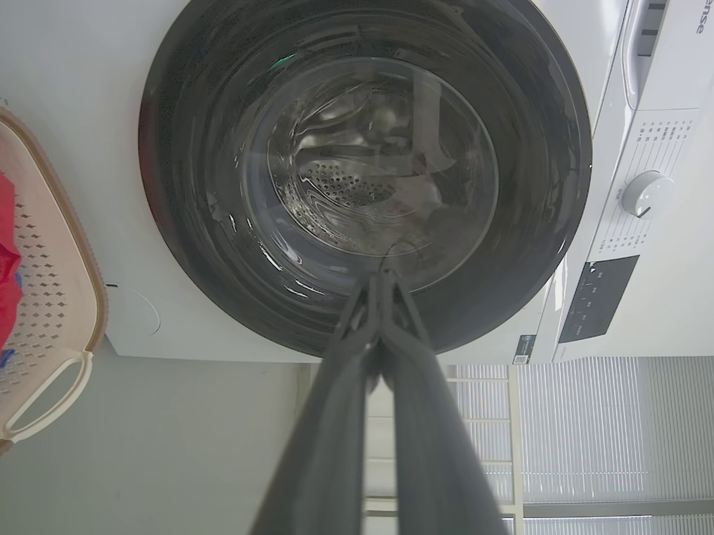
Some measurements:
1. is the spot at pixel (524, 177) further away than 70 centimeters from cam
no
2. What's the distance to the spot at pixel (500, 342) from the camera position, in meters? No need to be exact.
~0.55 meters
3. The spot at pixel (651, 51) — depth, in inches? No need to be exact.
~13 inches
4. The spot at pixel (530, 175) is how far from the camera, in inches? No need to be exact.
~15 inches
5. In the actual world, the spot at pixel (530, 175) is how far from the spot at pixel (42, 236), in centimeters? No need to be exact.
~55 centimeters
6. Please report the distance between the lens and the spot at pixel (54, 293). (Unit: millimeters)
~469 millimeters
